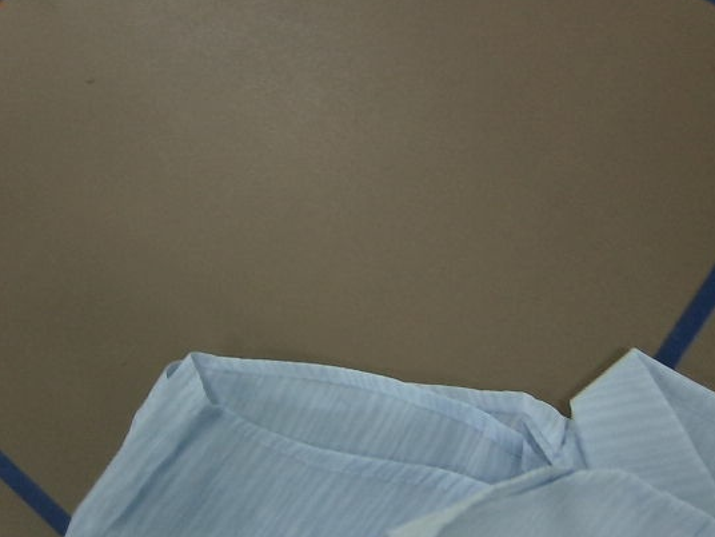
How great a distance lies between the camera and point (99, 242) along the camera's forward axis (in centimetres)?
32.3

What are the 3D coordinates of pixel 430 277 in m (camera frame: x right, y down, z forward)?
(0.035, 0.004, 0.298)

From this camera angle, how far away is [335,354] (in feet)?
0.98

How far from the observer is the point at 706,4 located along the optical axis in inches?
11.86

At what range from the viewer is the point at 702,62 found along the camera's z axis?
29.7cm

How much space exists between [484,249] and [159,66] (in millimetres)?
201

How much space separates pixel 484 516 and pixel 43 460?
217 millimetres

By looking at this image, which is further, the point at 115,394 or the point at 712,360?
the point at 115,394

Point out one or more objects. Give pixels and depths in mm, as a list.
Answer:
- shirt [354,464]: 288 mm

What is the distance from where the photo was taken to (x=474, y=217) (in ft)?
0.98

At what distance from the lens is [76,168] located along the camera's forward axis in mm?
331

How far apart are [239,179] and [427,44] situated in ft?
0.39

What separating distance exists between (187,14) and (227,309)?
166mm

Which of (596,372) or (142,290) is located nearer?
(596,372)

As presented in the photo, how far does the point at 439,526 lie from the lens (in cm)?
23.9

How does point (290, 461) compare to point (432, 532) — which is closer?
point (432, 532)

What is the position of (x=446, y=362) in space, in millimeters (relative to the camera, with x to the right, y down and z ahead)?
(41, 44, 292)

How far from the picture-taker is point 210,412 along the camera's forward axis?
0.976 feet
